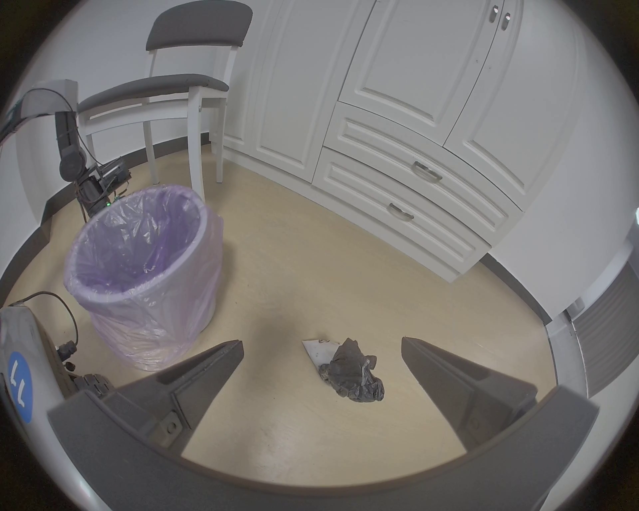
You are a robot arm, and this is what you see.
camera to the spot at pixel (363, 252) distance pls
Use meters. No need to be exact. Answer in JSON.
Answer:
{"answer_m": 0.66}
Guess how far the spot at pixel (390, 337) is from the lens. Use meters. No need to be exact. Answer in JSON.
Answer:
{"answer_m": 0.44}
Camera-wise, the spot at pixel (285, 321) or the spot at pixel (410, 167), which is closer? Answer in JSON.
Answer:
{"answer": "spot at pixel (285, 321)"}
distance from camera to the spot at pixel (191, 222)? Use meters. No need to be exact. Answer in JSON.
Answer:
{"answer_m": 0.24}
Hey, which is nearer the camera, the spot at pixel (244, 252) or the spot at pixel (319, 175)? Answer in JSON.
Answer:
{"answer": "spot at pixel (244, 252)"}
